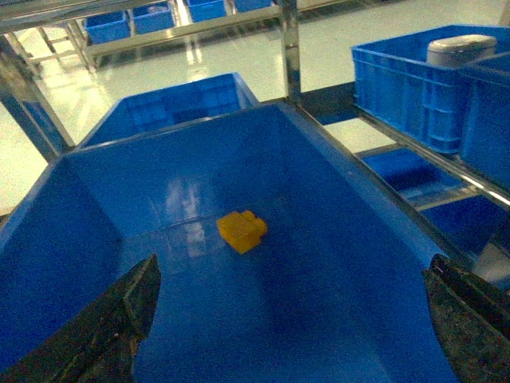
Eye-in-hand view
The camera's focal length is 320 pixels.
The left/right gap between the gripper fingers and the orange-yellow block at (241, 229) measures 0.034 meters to the left.
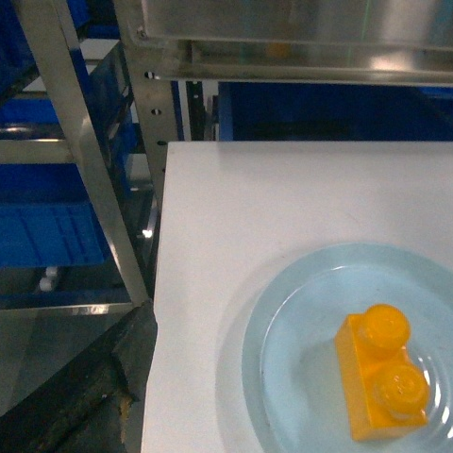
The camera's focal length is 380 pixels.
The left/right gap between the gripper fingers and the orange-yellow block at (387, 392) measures 0.047 meters to the right.
